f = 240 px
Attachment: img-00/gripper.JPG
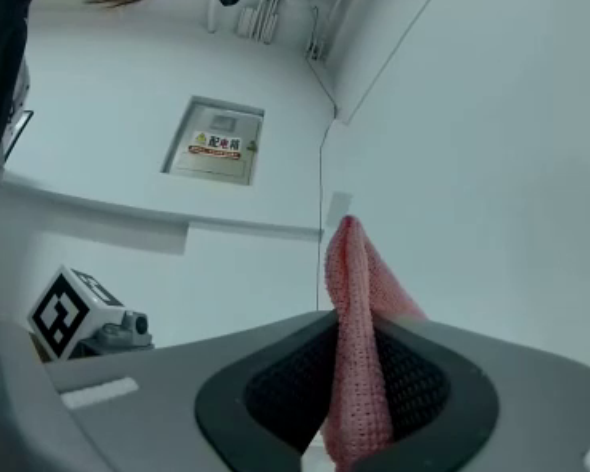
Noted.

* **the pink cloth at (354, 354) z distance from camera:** 8.8 cm
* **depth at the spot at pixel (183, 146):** 126.0 cm
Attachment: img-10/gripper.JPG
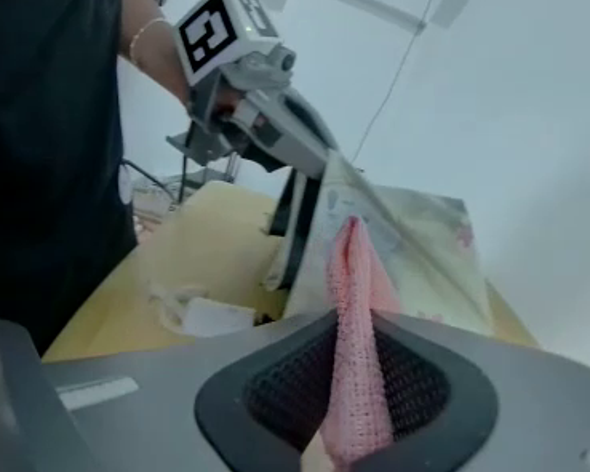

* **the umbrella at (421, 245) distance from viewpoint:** 18.2 cm
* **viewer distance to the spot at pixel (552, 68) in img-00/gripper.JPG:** 23.6 cm
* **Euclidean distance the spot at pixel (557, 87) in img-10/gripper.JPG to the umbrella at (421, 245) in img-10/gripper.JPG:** 51.9 cm
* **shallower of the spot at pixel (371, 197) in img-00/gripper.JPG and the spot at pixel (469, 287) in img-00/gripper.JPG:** the spot at pixel (469, 287) in img-00/gripper.JPG
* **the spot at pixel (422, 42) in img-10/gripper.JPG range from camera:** 78.8 cm
